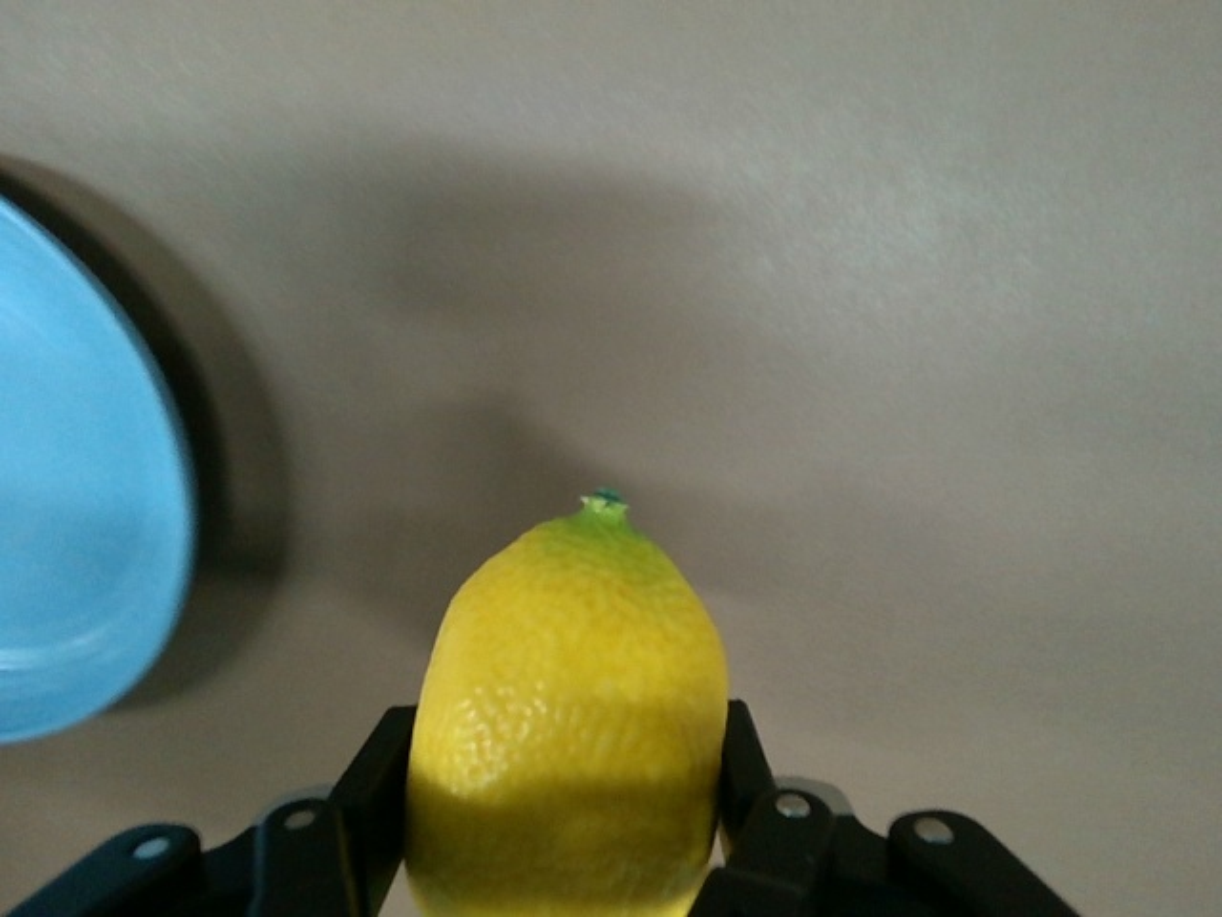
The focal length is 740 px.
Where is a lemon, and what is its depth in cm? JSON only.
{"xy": [566, 759], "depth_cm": 11.6}
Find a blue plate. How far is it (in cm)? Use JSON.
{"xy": [96, 457], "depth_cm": 23.4}
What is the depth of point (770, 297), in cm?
21.3
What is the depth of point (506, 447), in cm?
23.2
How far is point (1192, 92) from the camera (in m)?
0.191
